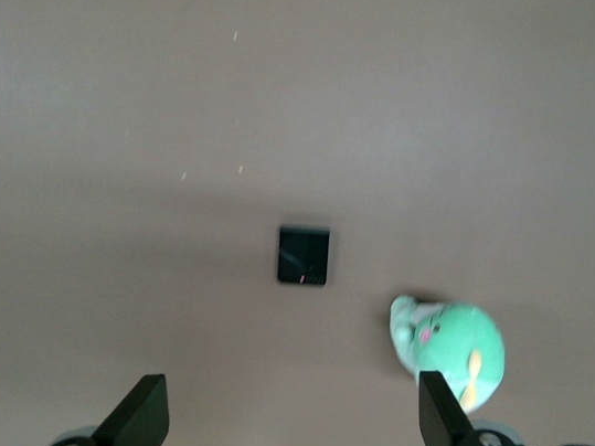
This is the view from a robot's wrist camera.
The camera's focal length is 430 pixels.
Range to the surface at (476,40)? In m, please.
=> 0.57
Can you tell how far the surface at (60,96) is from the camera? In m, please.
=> 0.62
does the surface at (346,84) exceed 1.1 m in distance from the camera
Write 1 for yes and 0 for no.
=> 0
